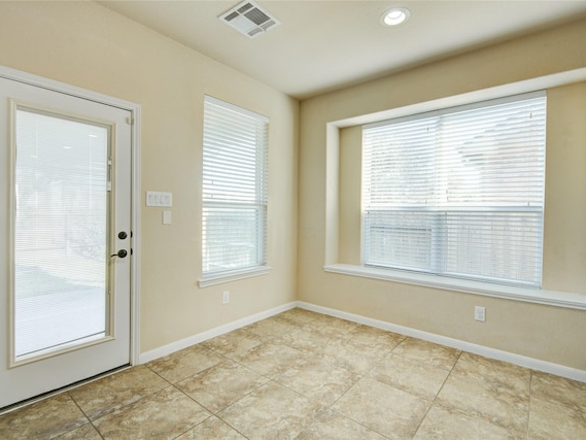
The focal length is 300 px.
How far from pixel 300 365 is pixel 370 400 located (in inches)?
26.5

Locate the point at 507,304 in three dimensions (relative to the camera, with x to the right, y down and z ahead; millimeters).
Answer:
(1892, 745, 2621)

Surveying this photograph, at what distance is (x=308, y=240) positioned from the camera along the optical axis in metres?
4.05

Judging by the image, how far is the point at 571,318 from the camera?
2.34 m

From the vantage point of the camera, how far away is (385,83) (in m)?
3.31

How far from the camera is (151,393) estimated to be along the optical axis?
85.3 inches

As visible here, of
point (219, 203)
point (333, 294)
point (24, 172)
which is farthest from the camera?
point (333, 294)

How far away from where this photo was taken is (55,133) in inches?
84.3

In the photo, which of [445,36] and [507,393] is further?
[445,36]

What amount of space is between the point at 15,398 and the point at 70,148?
1.68m

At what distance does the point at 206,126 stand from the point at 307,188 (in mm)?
1528

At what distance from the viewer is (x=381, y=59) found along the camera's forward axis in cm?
294

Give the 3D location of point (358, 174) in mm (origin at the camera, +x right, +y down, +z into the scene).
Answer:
(851, -581, 3871)

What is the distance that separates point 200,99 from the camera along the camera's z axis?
2.97 metres

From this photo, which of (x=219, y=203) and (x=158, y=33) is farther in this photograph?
(x=219, y=203)

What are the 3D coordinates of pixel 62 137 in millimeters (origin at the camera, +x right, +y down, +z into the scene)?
(-1608, -575, 2171)

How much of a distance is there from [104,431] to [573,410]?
294 centimetres

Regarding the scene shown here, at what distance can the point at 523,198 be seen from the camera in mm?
2757

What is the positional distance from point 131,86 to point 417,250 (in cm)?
322

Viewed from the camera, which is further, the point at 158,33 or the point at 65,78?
the point at 158,33

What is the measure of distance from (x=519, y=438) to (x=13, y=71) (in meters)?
3.76

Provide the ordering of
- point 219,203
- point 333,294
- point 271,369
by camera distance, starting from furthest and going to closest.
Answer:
point 333,294
point 219,203
point 271,369

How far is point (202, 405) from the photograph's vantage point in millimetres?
2025
